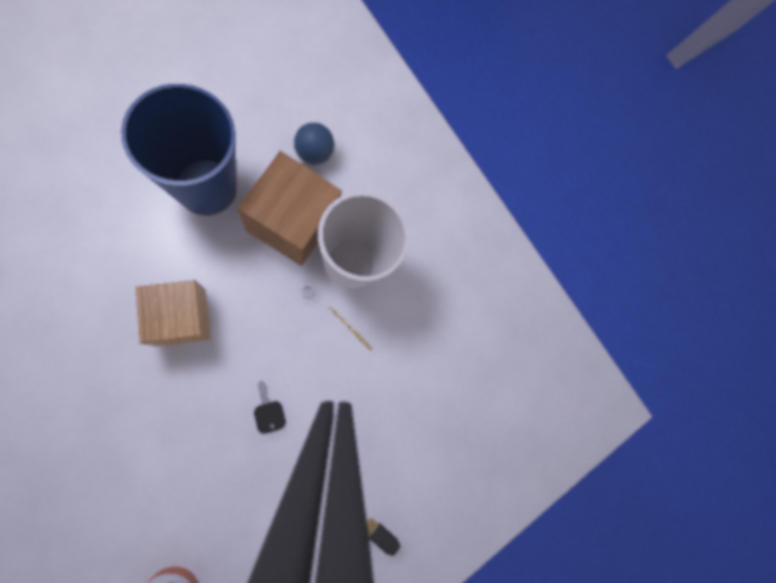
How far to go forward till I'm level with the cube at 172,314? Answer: 0.212 m
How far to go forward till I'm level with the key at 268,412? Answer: 0.216 m
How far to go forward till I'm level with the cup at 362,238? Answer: 0.302 m
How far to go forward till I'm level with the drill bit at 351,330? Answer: 0.267 m
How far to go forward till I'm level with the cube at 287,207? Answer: 0.258 m
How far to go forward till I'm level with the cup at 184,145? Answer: 0.305 m
